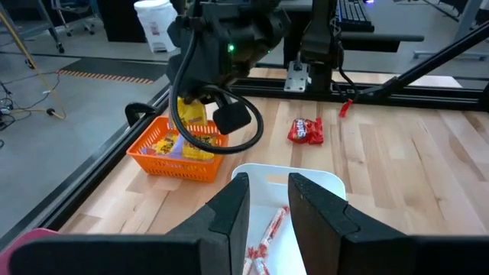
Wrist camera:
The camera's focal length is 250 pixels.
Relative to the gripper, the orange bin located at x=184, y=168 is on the left.
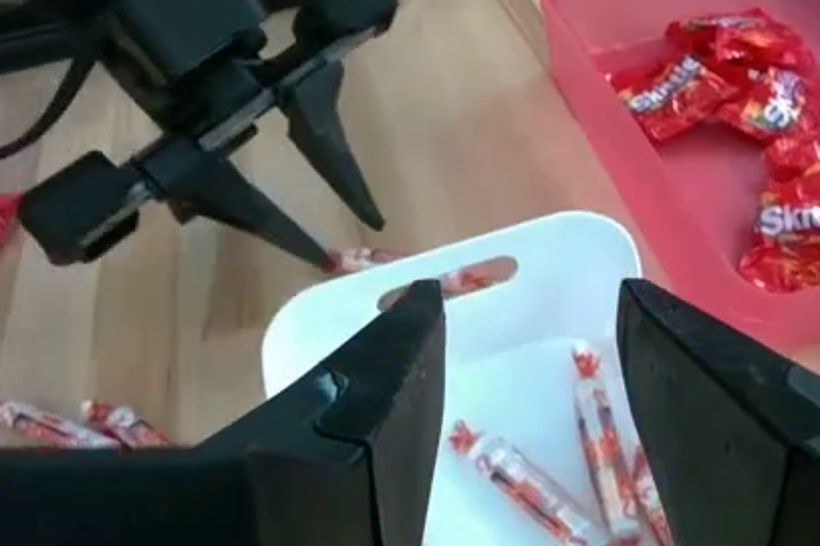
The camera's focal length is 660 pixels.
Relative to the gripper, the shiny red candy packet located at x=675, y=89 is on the right.
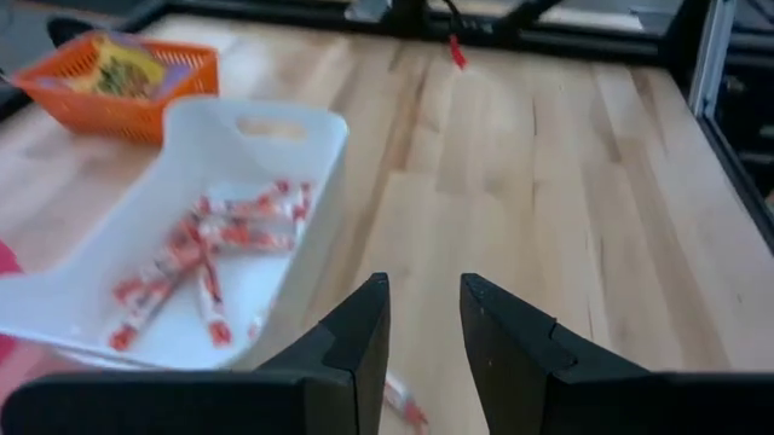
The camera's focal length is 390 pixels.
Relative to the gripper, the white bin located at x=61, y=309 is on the left.
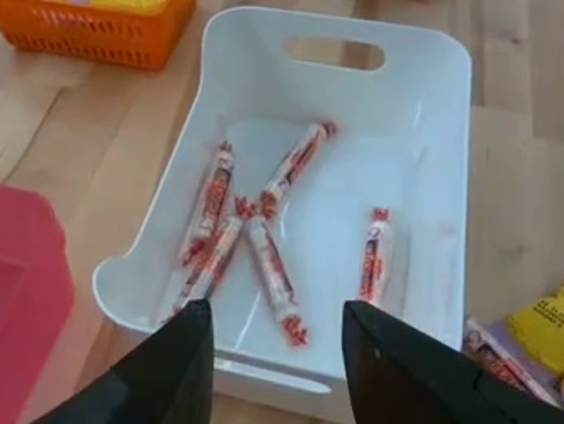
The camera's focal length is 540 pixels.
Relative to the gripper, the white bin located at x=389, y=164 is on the right.
